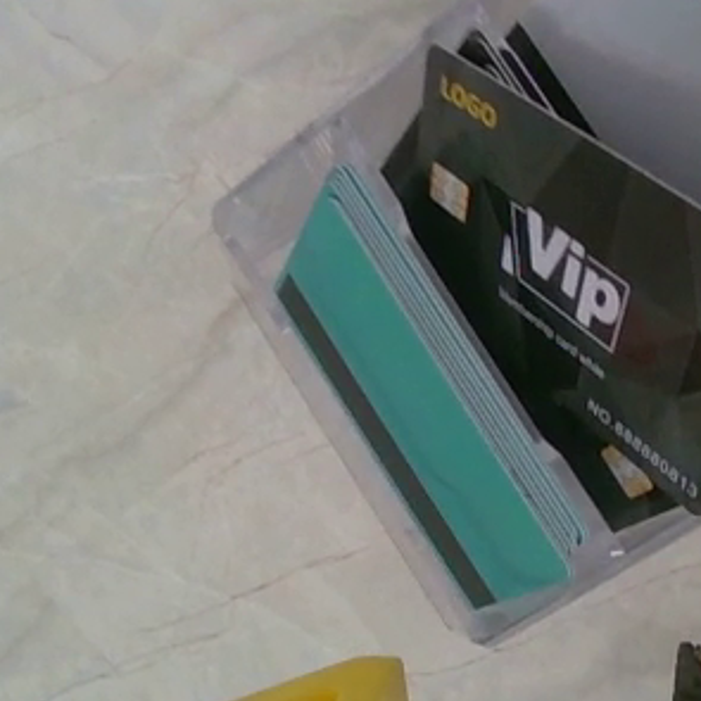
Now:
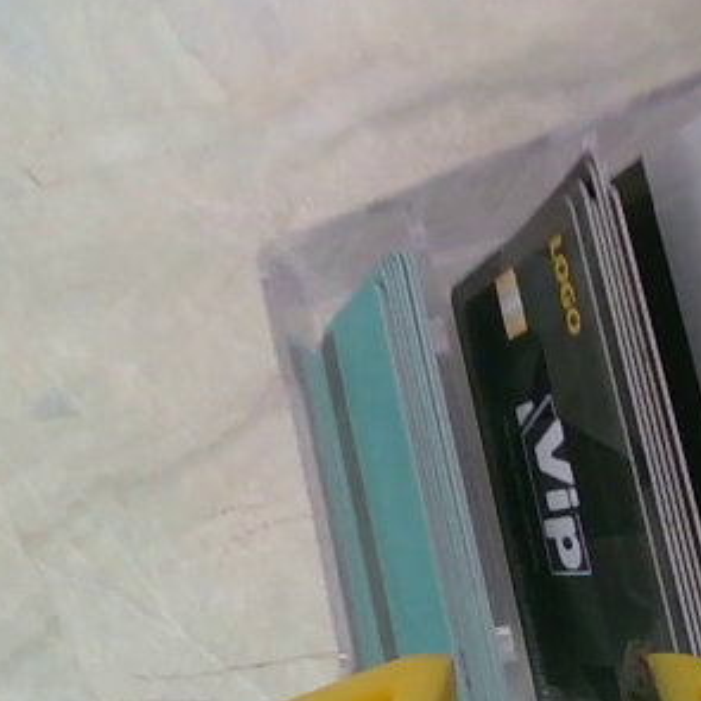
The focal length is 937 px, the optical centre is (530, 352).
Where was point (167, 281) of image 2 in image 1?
[87, 259]
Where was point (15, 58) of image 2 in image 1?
out of view
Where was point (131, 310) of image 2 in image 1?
[57, 293]
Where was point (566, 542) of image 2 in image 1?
moved
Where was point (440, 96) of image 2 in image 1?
[315, 36]
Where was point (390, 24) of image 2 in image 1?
out of view
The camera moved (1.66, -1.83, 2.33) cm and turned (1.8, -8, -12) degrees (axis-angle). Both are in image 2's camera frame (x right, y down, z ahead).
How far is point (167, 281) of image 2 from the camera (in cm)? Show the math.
Same point in image 1: (87, 259)
Lens distortion: small
With the camera's turn undone = (87, 259) rotated by (-1.8, 8, 12) degrees = (262, 221)
Parallax in x = 262 − 167 = 95 px
Pixels from centre = 262 − 530 = -268 px
Depth = (focal length × move right − pixels from centre × move ahead) ÷ parallax = (937 × 1.66 − (-268) × 2.33) ÷ 95 = (1555.42 − (-624.44)) ÷ 95 = 2179.86 ÷ 95 = 22.9 cm
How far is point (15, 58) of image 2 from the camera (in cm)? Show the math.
Same point in image 1: out of view, so can't triangulate
Depth ≈ 24.8 cm
